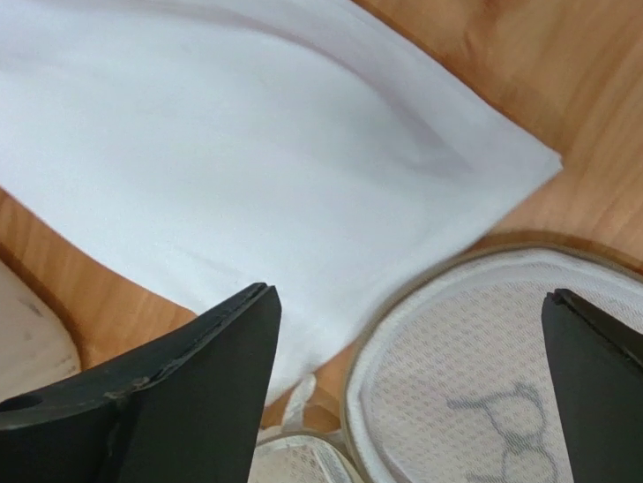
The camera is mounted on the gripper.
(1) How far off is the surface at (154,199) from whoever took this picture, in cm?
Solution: 25.2
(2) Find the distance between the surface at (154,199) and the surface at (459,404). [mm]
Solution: 152
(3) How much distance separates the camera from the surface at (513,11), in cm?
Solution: 16.7
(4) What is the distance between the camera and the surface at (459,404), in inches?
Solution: 8.8
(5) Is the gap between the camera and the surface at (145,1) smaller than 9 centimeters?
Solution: nope
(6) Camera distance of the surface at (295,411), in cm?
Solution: 26.7
